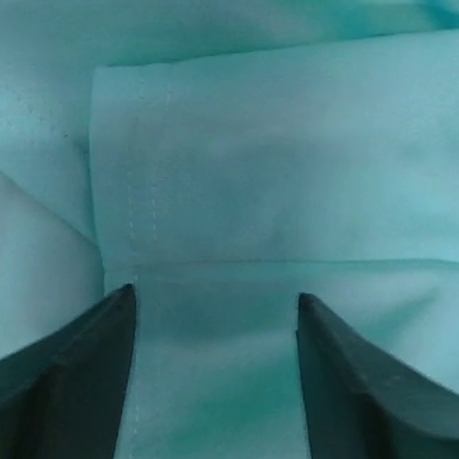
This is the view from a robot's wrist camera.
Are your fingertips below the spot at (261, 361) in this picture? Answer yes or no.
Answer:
No
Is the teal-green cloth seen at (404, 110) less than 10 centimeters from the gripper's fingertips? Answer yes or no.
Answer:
Yes
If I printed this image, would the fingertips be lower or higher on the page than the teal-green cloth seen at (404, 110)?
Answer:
Lower
